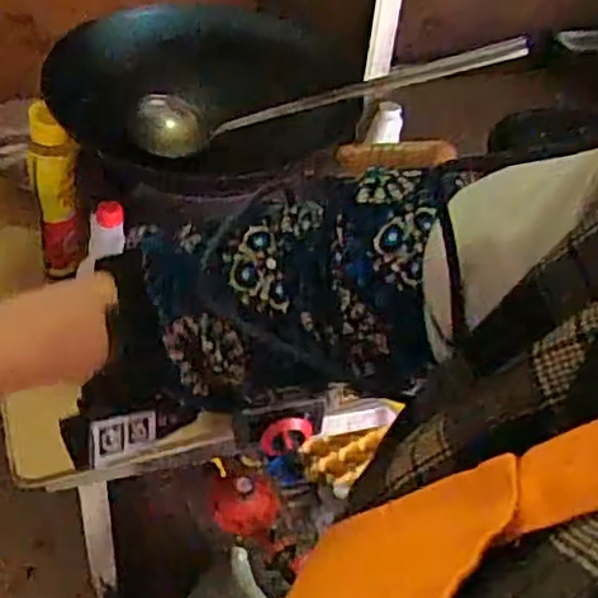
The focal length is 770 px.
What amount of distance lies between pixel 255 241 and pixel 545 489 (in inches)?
8.18

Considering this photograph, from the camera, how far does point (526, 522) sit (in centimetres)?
22.7

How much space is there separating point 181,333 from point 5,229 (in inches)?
32.18

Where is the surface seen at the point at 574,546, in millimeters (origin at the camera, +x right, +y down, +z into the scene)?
(70, 64, 211)

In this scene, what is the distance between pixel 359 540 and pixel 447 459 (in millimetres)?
47

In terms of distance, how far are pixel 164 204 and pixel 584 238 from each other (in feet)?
2.061

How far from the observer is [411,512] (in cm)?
27.4

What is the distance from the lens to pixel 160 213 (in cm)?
85.1

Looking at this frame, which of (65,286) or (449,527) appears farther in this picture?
(65,286)

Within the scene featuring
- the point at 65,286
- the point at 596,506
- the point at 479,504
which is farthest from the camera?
the point at 65,286

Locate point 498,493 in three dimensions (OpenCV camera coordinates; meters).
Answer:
(0.059, 0.058, 0.241)

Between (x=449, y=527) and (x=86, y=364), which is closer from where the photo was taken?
(x=449, y=527)

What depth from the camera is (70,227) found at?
98.4 centimetres

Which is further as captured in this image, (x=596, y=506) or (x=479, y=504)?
(x=479, y=504)

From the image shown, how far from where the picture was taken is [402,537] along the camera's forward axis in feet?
0.884

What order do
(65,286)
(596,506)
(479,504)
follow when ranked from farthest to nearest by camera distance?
(65,286) → (479,504) → (596,506)

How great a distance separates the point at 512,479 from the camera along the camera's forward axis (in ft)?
0.784

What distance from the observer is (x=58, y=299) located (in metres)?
0.364

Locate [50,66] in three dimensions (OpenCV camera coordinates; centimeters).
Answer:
(-30.7, -28.8, 91.1)

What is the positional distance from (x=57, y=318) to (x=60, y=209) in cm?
64.4

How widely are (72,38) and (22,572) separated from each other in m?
0.876

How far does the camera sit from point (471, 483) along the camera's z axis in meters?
0.254

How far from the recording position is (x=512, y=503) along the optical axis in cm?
23.4
